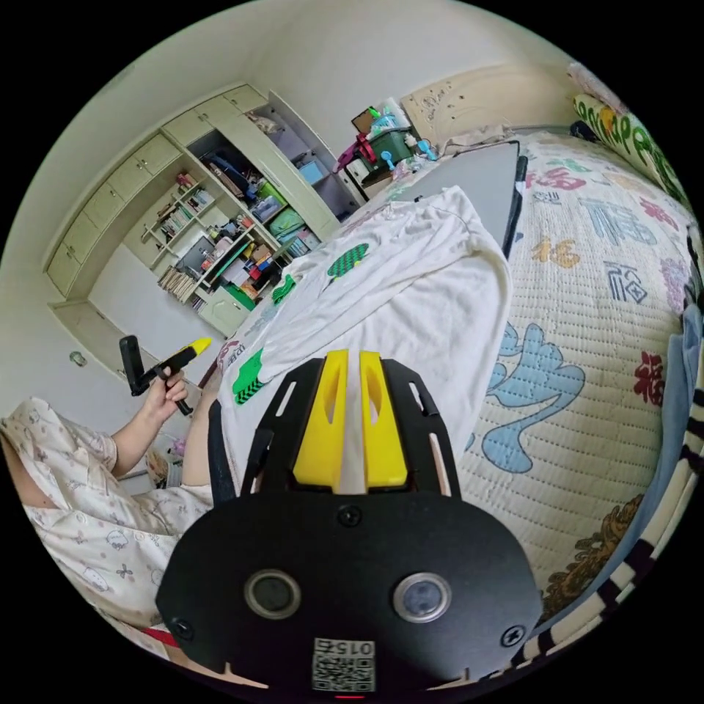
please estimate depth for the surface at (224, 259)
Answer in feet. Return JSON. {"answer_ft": 9.1}
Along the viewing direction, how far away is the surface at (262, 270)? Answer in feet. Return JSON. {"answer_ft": 10.3}
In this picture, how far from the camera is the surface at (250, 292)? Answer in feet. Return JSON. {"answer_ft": 11.0}
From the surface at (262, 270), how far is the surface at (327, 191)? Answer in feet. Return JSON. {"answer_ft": 6.6}
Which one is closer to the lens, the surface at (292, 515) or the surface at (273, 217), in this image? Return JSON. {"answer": "surface at (292, 515)"}
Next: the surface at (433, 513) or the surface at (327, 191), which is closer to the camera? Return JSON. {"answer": "surface at (433, 513)"}
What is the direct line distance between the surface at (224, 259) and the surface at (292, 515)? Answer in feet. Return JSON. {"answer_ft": 12.3}
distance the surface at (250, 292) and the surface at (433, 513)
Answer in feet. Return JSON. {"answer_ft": 13.0}
